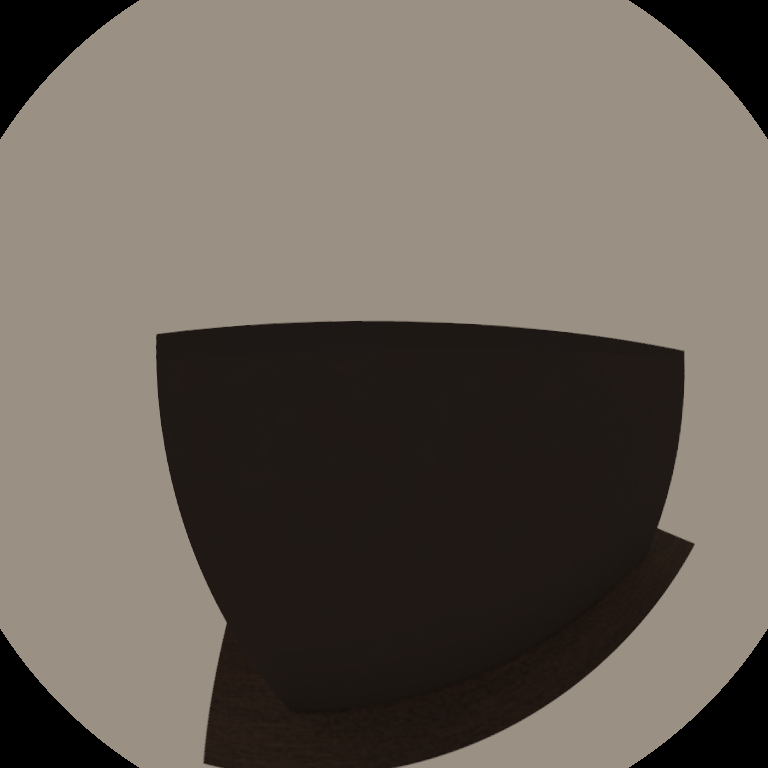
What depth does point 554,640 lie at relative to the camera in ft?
4.651

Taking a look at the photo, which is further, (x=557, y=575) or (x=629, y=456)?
(x=629, y=456)

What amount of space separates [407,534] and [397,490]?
8.79 inches

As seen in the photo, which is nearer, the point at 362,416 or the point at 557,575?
the point at 362,416

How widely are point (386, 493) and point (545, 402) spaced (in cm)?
85.3

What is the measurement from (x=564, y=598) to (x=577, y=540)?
0.730m

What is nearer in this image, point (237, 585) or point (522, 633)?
point (237, 585)

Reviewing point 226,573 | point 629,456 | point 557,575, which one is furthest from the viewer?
point 629,456

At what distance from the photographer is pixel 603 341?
1286 mm

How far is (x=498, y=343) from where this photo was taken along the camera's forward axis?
1.074 meters

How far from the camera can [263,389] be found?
2.827ft

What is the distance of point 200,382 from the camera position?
80.3 cm

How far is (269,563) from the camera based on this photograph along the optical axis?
0.885 meters

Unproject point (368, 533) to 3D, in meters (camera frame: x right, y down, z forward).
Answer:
(-0.062, 0.594, 0.979)

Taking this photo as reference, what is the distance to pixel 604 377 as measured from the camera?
4.267 feet

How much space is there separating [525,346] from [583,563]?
6.197 feet

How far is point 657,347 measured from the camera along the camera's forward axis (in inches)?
61.38

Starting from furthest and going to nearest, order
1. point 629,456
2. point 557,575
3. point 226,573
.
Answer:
1. point 629,456
2. point 557,575
3. point 226,573

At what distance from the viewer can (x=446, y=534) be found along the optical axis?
1069 mm

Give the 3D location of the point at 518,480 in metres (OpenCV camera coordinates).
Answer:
(0.643, 0.462, 1.150)

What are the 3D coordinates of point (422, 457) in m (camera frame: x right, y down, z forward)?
(0.147, 0.280, 1.015)

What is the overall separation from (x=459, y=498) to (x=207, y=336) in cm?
116.6

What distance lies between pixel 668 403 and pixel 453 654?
9.731ft
